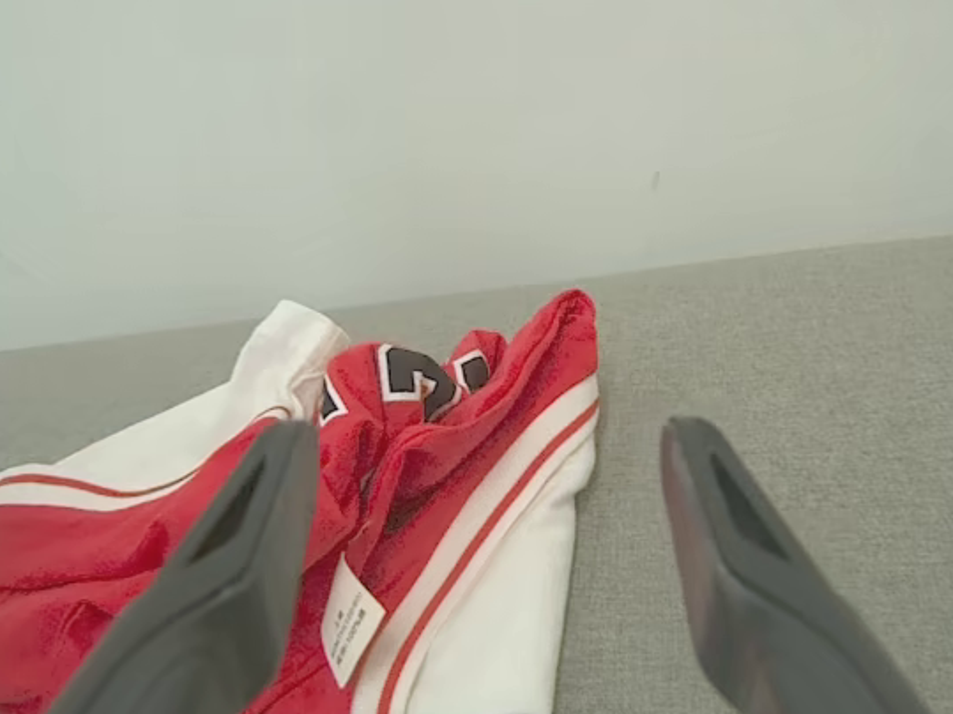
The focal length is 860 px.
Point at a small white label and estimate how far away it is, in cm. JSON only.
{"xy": [356, 614], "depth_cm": 23.7}
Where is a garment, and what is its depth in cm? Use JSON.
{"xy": [458, 440], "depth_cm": 27.1}
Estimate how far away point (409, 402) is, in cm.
27.0
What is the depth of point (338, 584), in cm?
24.5
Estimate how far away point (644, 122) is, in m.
0.58
